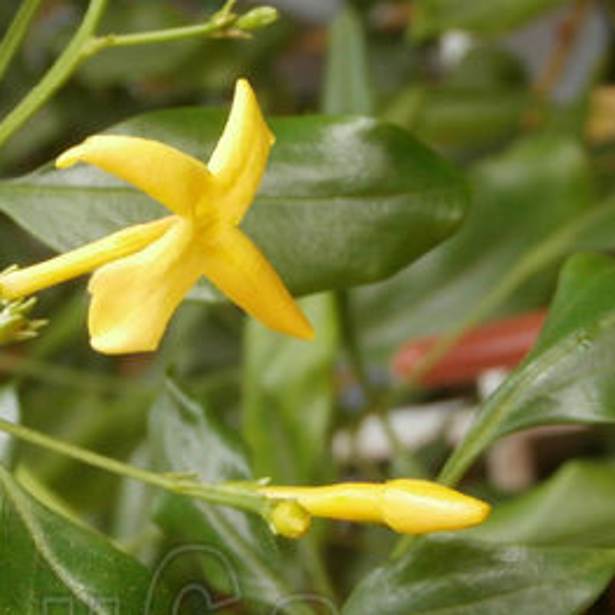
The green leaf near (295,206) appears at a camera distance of 18 cm.
